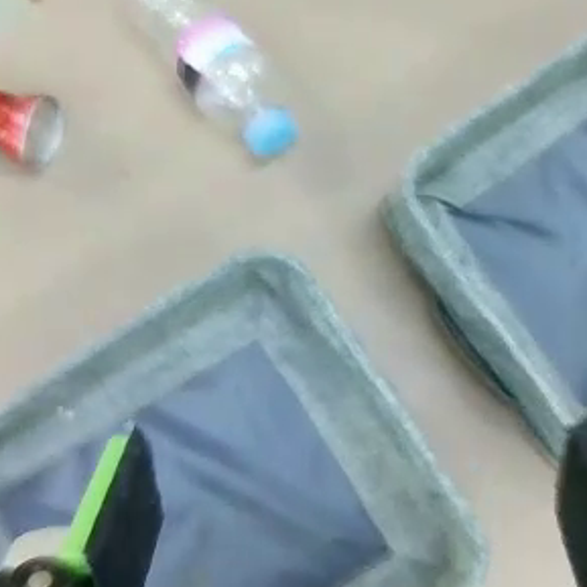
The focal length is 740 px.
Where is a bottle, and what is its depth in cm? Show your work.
Location: (222, 70)
Edge pixels: (179, 78), (244, 32)
Size in pixels = √((244 − 179)² + (78 − 32)²) = 80 px
True size ≈ 5.1 cm
Depth = focal length × true size / size in pixels = 740 × 5.1 / 80 = 47.2 cm
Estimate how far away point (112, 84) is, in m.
0.50
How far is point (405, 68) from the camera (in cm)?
50.5
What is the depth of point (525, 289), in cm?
46.0
